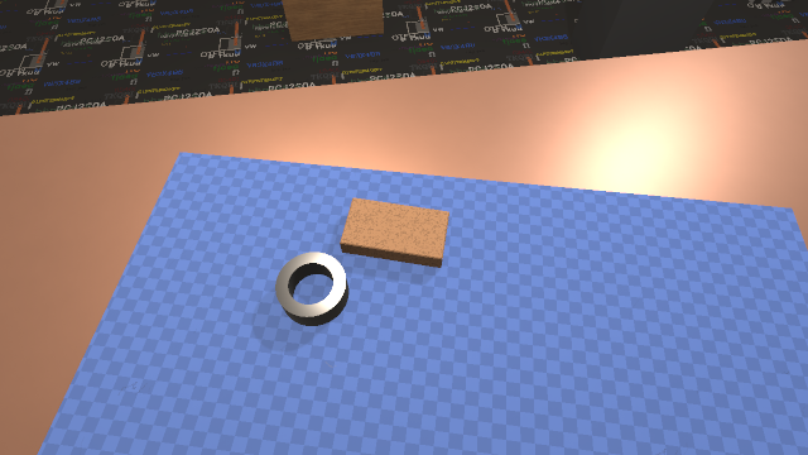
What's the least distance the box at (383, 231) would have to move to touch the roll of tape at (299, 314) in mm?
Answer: 14 millimeters.
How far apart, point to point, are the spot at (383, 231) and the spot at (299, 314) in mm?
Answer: 86 millimeters.
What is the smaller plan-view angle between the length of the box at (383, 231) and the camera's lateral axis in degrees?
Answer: 10°.
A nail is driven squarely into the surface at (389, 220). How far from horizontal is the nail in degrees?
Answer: 90°.
